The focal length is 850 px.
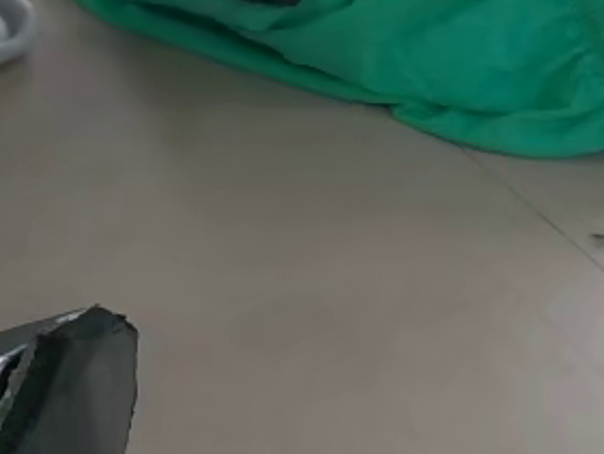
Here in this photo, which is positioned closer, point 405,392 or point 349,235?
point 405,392

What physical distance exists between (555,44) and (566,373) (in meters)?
0.167

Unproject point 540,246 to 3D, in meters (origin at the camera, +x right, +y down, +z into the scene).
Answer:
(0.088, 0.007, 0.303)

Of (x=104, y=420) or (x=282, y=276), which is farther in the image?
(x=282, y=276)

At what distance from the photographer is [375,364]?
0.849 ft

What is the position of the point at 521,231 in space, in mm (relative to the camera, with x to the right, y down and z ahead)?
(82, 2, 309)

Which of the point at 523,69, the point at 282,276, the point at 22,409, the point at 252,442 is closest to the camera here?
the point at 22,409

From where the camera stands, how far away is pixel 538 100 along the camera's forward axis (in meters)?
0.368

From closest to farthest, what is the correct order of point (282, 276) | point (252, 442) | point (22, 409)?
point (22, 409) → point (252, 442) → point (282, 276)

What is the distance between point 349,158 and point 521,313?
10.3cm

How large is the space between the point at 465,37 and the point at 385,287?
141 mm

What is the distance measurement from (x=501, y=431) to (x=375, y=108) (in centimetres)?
17.6

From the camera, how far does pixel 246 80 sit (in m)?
0.389

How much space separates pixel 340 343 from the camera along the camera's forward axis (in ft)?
0.874

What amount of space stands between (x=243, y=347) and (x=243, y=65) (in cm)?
17.5

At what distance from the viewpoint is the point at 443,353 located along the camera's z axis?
0.263 meters

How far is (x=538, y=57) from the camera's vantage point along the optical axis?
365mm

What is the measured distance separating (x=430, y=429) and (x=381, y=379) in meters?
0.023

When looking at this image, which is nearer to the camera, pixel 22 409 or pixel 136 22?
pixel 22 409

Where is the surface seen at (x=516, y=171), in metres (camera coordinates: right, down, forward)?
(0.088, -0.022, 0.337)

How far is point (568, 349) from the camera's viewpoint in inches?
10.36

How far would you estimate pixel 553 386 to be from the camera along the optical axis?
0.827 ft

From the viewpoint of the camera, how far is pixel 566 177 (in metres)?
0.334
